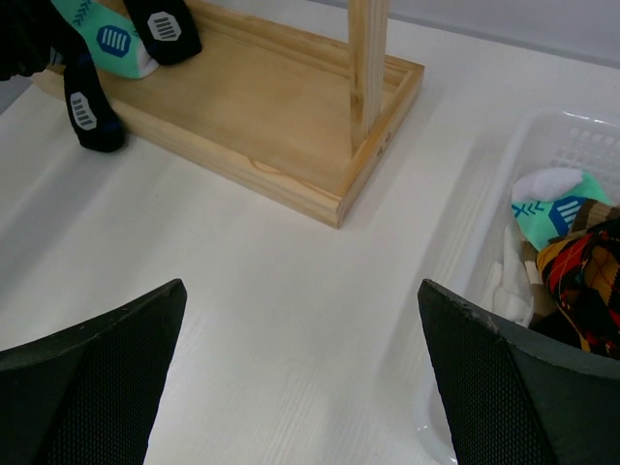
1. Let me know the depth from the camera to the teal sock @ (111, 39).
22.4 in
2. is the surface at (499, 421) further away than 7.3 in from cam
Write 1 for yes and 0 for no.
0
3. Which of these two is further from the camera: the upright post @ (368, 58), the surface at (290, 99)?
the surface at (290, 99)
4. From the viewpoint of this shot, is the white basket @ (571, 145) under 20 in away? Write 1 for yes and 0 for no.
1
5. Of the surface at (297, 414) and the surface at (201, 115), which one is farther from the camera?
the surface at (201, 115)
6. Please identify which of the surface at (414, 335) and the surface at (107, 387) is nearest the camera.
the surface at (107, 387)
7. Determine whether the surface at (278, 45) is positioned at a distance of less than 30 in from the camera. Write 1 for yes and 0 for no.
1
